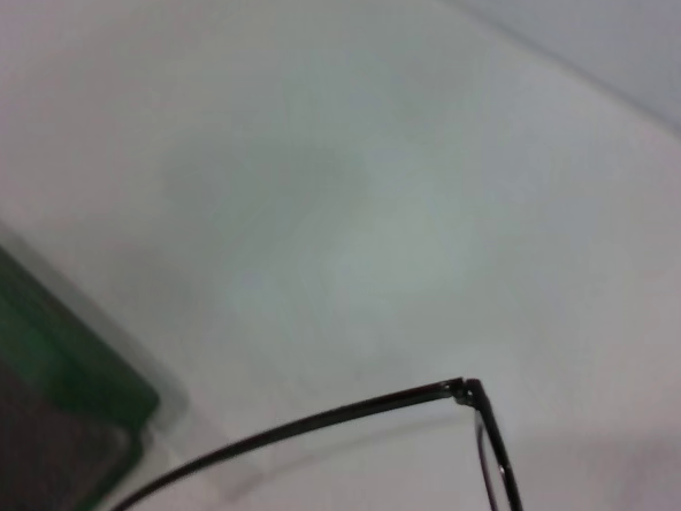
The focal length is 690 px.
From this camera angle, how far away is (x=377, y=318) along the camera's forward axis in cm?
34.6

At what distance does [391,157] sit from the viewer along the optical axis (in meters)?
0.392

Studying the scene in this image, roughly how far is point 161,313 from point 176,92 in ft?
0.484

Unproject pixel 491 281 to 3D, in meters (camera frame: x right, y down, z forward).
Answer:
(0.078, 0.013, 0.356)

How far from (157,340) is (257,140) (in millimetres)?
128

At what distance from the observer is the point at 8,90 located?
44.4cm

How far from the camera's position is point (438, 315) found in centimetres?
34.8

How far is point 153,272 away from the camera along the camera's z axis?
366 millimetres

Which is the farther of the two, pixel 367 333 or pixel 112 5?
pixel 112 5

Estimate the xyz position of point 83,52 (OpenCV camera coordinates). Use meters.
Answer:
(-0.164, -0.130, 0.454)

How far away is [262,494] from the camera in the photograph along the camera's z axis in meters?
0.312

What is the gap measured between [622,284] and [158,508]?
24.7 centimetres

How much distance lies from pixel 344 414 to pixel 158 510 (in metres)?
0.091

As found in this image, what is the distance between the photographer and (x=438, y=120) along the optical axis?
1.333 feet

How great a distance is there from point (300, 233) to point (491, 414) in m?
0.133

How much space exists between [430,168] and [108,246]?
7.09 inches

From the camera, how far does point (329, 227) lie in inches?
14.51

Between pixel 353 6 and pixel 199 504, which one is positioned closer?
pixel 199 504

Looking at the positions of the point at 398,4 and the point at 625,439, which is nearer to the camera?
the point at 625,439

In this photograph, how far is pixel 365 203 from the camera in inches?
14.80

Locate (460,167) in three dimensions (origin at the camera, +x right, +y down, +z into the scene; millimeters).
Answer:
(68, -50, 390)
